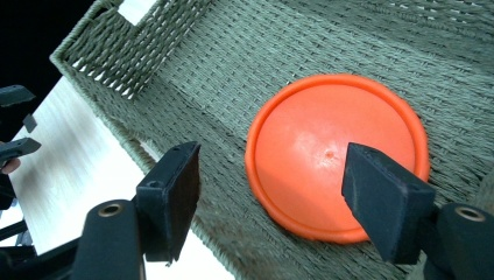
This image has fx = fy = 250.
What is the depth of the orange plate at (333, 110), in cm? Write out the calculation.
Physical span ≈ 14.4 cm
Edge pixels: (272, 217), (393, 93)
Span in pixels = √((393 − 272)² + (217 − 93)²) = 173 px
Depth = focal length × physical span ÷ span in pixels = 250 × 14.4 ÷ 173 = 20.8 cm
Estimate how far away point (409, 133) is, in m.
0.199
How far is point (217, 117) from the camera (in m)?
0.302
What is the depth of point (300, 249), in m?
0.223
